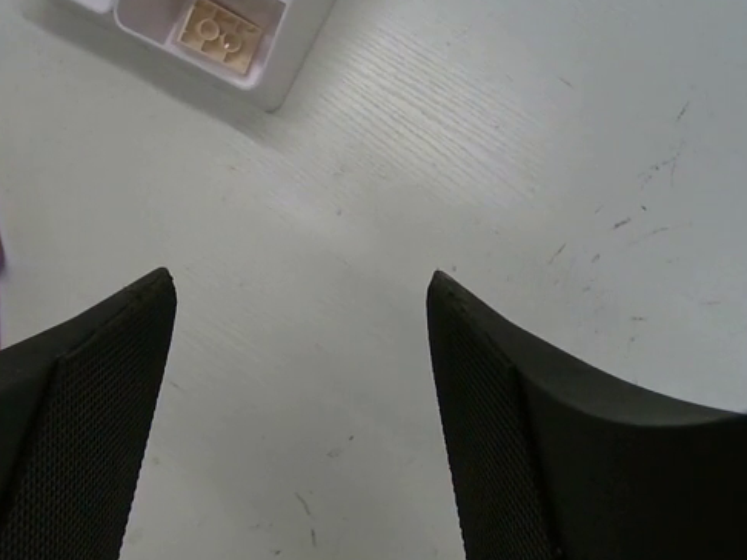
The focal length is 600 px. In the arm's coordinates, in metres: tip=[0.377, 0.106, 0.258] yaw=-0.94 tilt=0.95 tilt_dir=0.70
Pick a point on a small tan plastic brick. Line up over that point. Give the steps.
Small tan plastic brick: pixel (212, 31)
Where the gripper would land: (348, 264)
Error right in the picture ≈ -0.085 m
Error up in the picture ≈ 0.148 m
Picture right, in the arm's axes = (cos(yaw), sin(yaw)) = (cos(-0.94), sin(-0.94)) = (0.590, -0.808)
Picture up, in the arm's axes = (-sin(yaw), cos(yaw)) = (0.808, 0.590)
Move = error right * picture right + error up * picture up = -0.085 * (0.590, -0.808) + 0.148 * (0.808, 0.590) = (0.069, 0.156) m
New position = tip + move = (0.377, 0.106) + (0.069, 0.156) = (0.446, 0.262) m
Distance to move = sqrt(0.069^2 + 0.156^2) = 0.171 m
Lined up before moving (within 0.02 m)? 0.171 >= 0.02, so no
